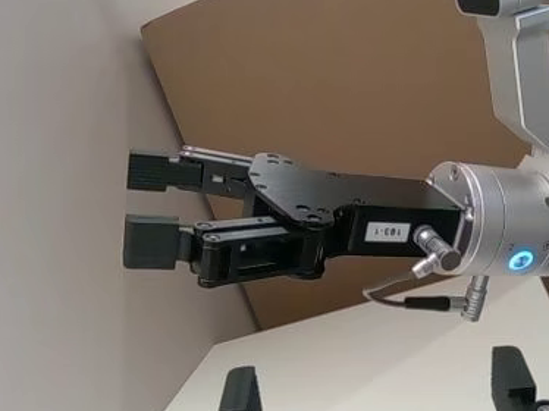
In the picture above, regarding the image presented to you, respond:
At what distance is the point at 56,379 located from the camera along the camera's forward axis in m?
0.636

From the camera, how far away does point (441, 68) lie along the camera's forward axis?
2.597 ft

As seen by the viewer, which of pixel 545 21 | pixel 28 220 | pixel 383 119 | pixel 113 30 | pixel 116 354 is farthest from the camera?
pixel 113 30

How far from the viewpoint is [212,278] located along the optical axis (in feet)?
0.721

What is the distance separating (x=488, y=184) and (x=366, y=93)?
58.8cm

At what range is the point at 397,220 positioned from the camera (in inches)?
10.09

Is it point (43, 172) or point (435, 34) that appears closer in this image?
point (43, 172)

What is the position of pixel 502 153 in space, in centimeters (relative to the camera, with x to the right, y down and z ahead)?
(32.8, -7.5, 79.7)

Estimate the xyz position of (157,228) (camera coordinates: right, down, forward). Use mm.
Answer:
(-42, 8, 218)

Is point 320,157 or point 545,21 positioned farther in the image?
point 320,157

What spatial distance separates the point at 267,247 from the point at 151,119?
2.529 ft

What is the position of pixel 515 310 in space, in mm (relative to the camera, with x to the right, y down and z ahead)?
(295, 129, 680)

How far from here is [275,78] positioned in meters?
0.881

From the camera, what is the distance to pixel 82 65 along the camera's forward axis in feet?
2.691

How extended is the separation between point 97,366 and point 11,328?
0.125 m

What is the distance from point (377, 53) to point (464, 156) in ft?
0.641

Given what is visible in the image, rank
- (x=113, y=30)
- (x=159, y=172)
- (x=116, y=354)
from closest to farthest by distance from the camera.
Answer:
(x=159, y=172) < (x=116, y=354) < (x=113, y=30)

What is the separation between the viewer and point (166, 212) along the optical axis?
0.920m

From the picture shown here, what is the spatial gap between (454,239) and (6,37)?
0.616 metres

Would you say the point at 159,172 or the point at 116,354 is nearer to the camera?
the point at 159,172

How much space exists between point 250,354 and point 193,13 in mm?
517

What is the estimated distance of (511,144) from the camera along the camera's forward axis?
78.9cm

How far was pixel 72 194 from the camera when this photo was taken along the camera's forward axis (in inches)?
29.10
